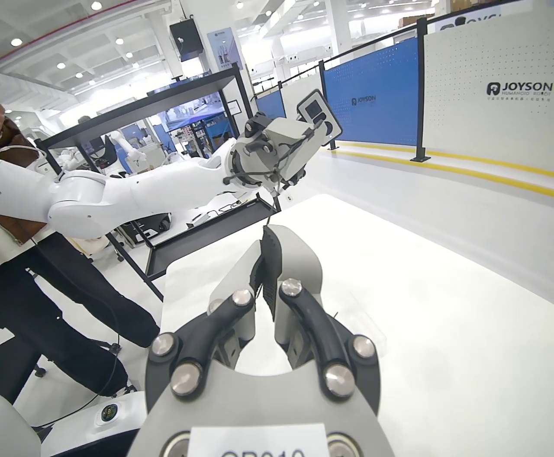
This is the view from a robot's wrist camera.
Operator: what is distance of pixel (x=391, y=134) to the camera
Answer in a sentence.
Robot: Pixel (x=391, y=134) appears at a camera distance of 135.4 centimeters.
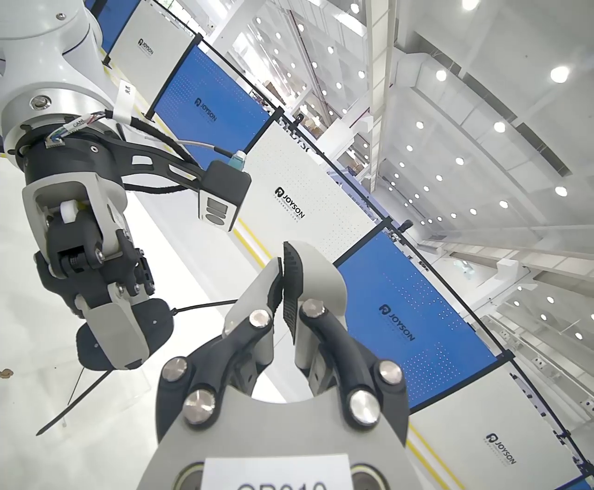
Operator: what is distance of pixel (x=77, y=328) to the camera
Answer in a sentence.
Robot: Pixel (x=77, y=328) appears at a camera distance of 31.2 centimeters.
